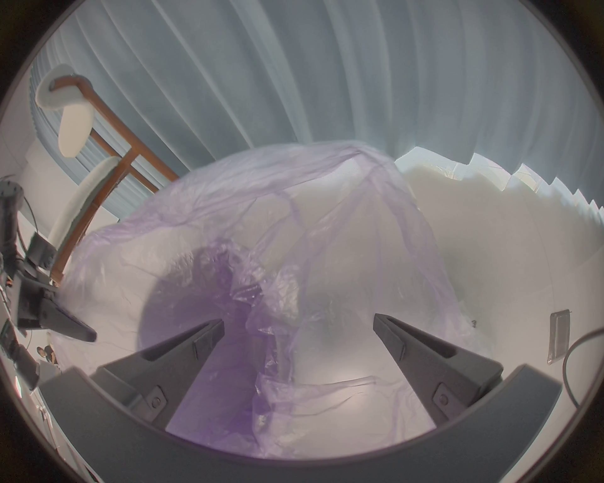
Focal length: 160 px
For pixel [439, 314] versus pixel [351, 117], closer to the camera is pixel [439, 314].
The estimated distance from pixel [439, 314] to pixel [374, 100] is 48.3 cm.
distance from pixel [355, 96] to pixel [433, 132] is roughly 23.5 cm
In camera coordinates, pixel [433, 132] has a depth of 31.6 cm.
